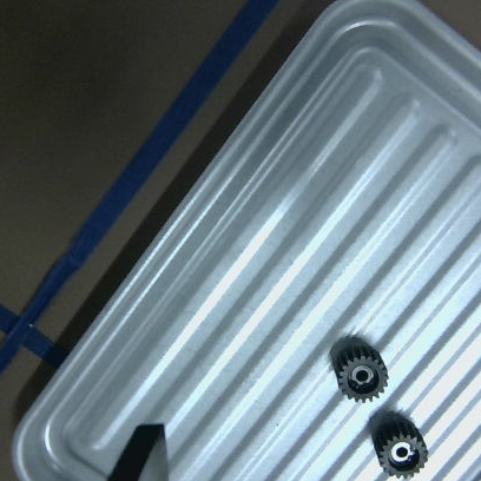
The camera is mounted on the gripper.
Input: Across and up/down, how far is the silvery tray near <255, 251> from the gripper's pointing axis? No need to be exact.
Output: 0.02 m left / 0.04 m up.
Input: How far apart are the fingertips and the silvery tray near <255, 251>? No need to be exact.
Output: 0.09 m.
